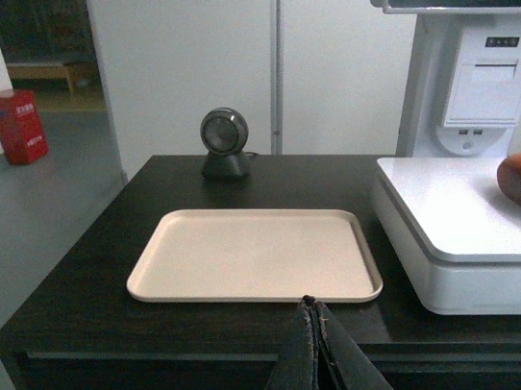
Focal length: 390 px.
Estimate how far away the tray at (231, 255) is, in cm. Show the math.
True size: about 29.7 cm
Endpoints: (141, 255), (371, 255)
Apparent size = 371 - 141 = 230 px
Distance from the camera = focal length * true size / apparent size = 390 * 29.7 / 230 = 50.4 cm
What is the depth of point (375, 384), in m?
0.071
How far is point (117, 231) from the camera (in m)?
0.587
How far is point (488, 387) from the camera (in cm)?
40.8
